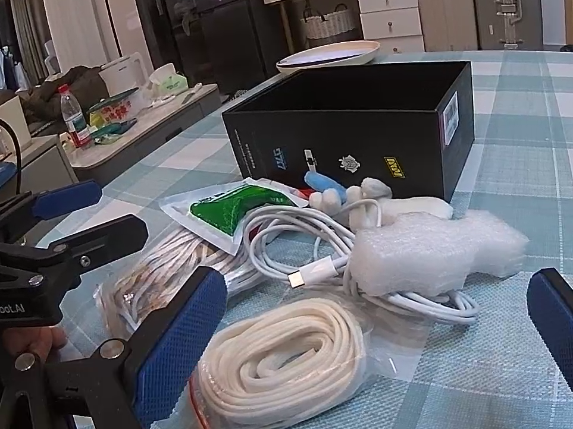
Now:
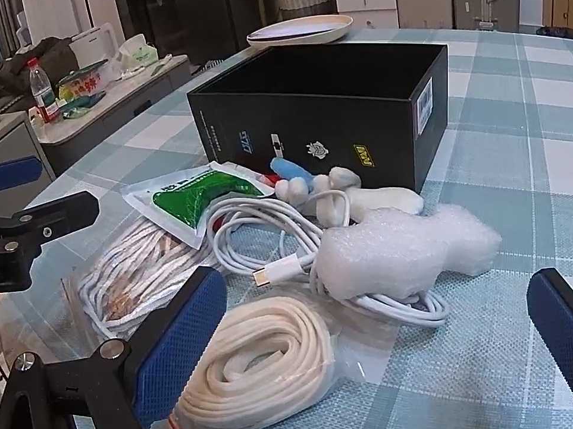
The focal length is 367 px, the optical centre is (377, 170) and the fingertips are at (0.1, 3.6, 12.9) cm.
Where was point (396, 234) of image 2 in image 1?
[428, 233]
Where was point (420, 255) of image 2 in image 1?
[451, 252]
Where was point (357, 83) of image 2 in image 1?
[386, 102]
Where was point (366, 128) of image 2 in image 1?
[395, 140]
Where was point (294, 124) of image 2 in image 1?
[326, 139]
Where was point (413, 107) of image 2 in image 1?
[440, 118]
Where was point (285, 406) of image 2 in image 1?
[315, 401]
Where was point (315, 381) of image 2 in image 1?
[347, 378]
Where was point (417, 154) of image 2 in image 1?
[445, 164]
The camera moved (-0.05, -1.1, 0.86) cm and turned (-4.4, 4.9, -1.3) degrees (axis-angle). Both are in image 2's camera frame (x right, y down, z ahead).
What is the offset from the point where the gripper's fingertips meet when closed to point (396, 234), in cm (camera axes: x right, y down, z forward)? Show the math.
In image 1: (428, 233)
Lens distortion: small
Corrected for the turn = (428, 233) rotated by (4.4, -4.9, 1.3) degrees = (395, 205)
Shift in y = 205 − 234 = -29 px
Pixels from centre = 205 − 170 = 35 px
Depth = (focal length × move down − pixels from centre × move ahead) / shift = (367 × (-1.1) − 35 × 0.86) / (-29) = (-403.7 − 30.1) / (-29) = -433.8 / (-29) = 15.0 cm
Right of the camera = (x − centre x) × depth / focal length = (396 − 377) × 15.0 / 367 = 0.8 cm
Down from the camera = (y − centre y) × depth / focal length = (234 − 170) × 15.0 / 367 = 2.6 cm
From the fingertips = (right, down, depth) − fingertips = (0.8, 2.6, 15.0) − (0.1, 3.6, 12.9) = (0.7, -1.0, 2.1) cm
Between the fingers? no
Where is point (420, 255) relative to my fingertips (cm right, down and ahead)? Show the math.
In image 1: (451, 252)
Lens distortion: small
Corrected for the turn = (451, 252) rotated by (4.4, -4.9, 1.3) degrees = (416, 223)
Shift in y = 223 − 255 = -32 px
Pixels from centre = 223 − 170 = 53 px
Depth = (focal length × move down − pixels from centre × move ahead) / shift = (367 × (-1.1) − 53 × 0.86) / (-32) = (-403.7 − 45.58) / (-32) = -449.28 / (-32) = 14.0 cm
Right of the camera = (x − centre x) × depth / focal length = (420 − 377) × 14.0 / 367 = 1.6 cm
Down from the camera = (y − centre y) × depth / focal length = (255 − 170) × 14.0 / 367 = 3.2 cm
From the fingertips = (right, down, depth) − fingertips = (1.6, 3.2, 14.0) − (0.1, 3.6, 12.9) = (1.5, -0.4, 1.1) cm
Between the fingers? maybe
